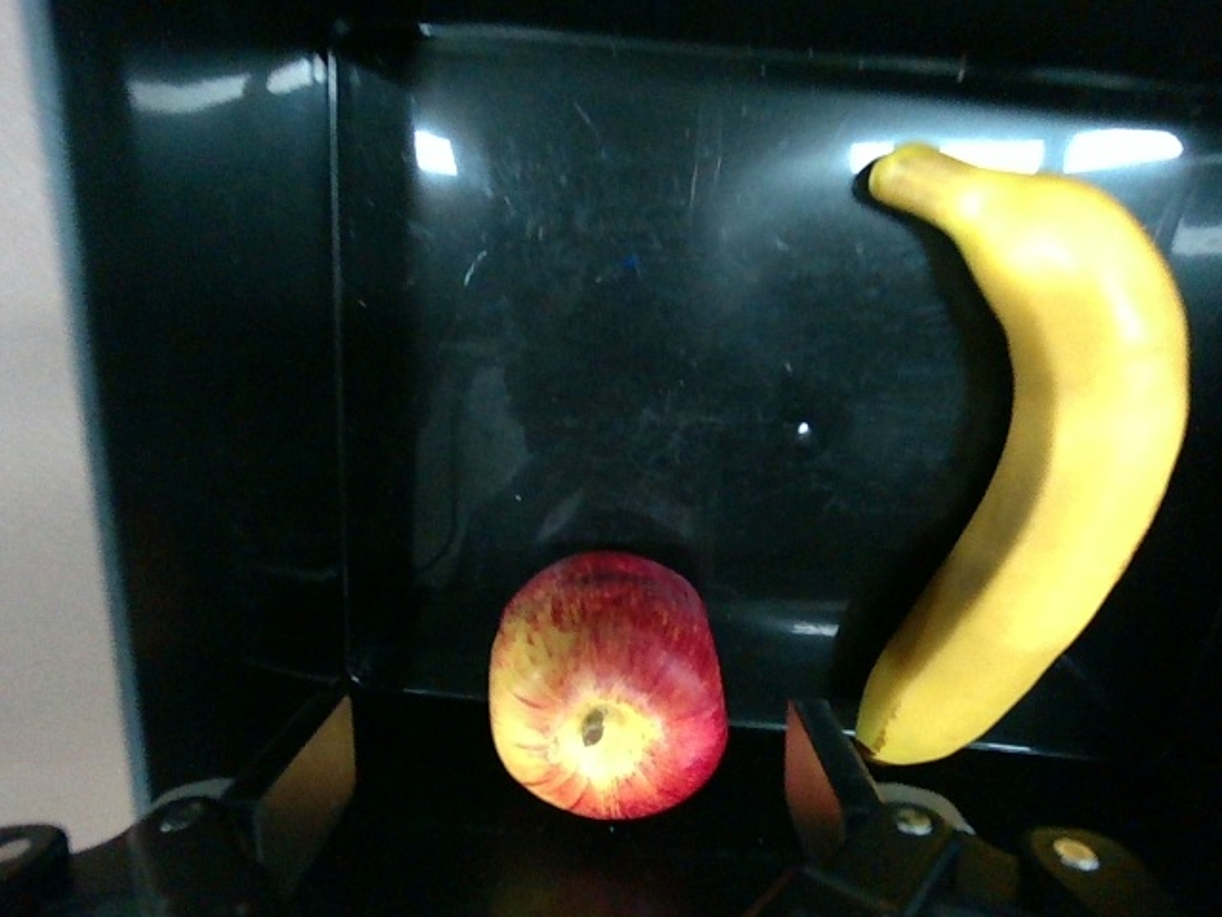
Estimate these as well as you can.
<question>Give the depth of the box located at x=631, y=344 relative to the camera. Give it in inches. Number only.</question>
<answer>9.1</answer>
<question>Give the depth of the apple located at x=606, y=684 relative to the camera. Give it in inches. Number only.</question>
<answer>7.6</answer>
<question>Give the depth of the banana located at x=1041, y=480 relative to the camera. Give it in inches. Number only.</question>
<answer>8.0</answer>
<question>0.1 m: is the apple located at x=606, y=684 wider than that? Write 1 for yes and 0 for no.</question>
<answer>0</answer>
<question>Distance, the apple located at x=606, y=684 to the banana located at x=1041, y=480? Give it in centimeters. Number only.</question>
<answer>13.2</answer>
